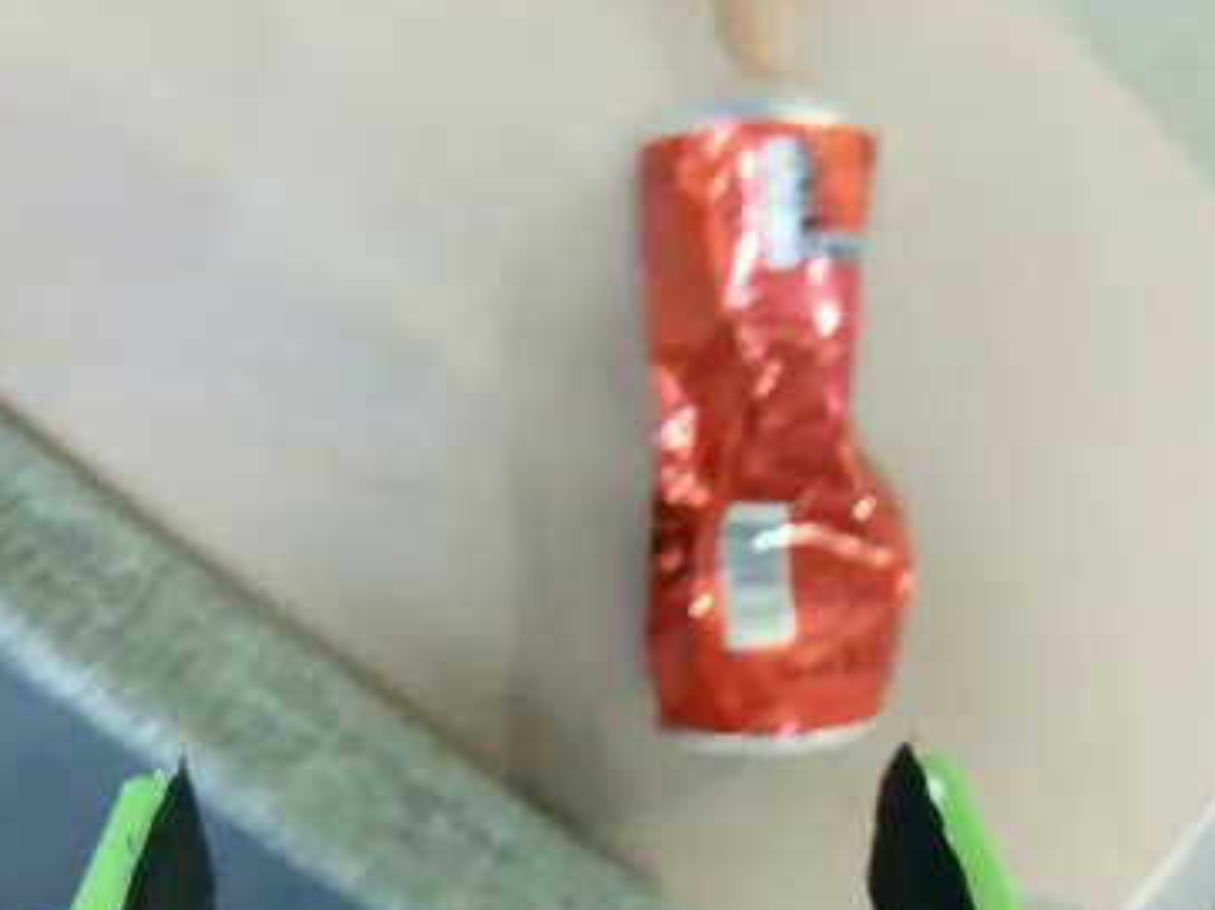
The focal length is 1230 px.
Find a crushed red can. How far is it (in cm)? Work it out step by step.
Location: (776, 565)
Opposite edges: (769, 105), (783, 746)
Size in the image = √((783 - 769)² + (746 - 105)²) = 641 px
Real size ≈ 12.5 cm
Depth = focal length × real size / size in the image = 1230 × 12.5 / 641 = 24.0 cm
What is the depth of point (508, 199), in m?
0.27
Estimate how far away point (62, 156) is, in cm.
27.2
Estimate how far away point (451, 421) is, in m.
0.28
